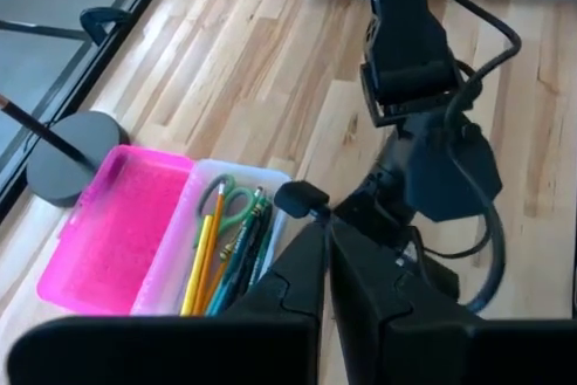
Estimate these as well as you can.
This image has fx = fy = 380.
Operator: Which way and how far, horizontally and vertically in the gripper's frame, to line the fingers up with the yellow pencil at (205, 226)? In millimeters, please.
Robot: Move the gripper 124 millimeters to the left and 164 millimeters down.
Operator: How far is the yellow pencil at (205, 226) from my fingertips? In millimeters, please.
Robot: About 388 millimeters from the yellow pencil at (205, 226).
